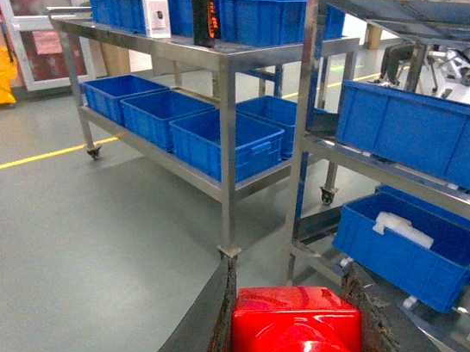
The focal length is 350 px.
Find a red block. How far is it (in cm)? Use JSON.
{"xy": [297, 336], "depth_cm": 7.6}
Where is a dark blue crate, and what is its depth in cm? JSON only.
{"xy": [467, 145], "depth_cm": 78.6}
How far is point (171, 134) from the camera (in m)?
1.610
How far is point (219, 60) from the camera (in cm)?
108.6
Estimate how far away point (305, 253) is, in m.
1.225
